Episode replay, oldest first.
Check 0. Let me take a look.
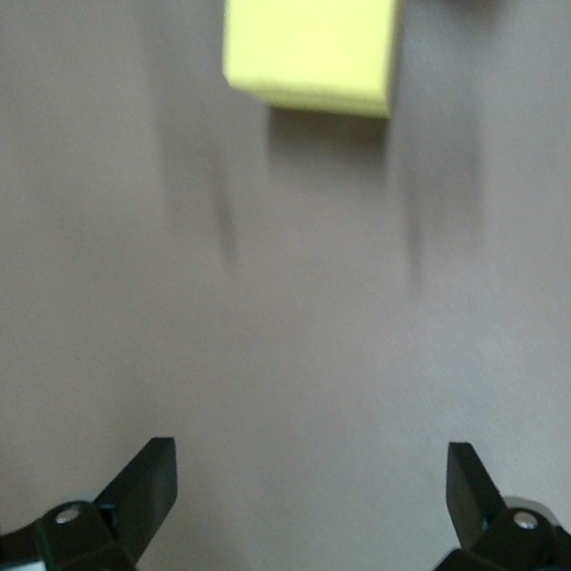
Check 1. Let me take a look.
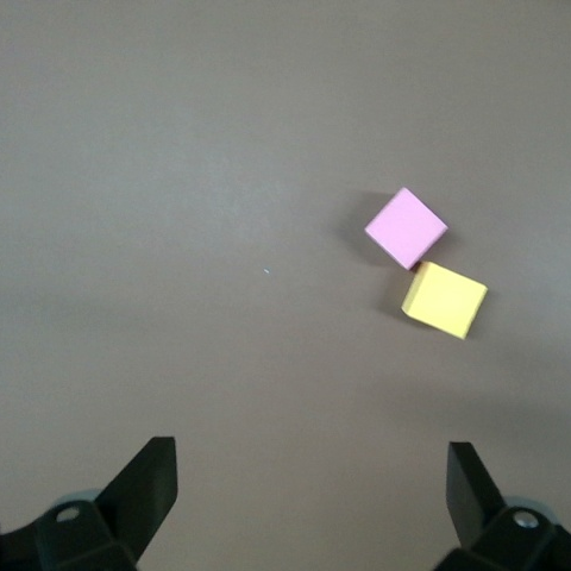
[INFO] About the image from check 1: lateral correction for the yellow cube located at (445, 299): right
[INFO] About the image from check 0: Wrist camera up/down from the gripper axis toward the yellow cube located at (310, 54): up
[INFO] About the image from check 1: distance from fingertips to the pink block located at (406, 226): 33.8 centimetres
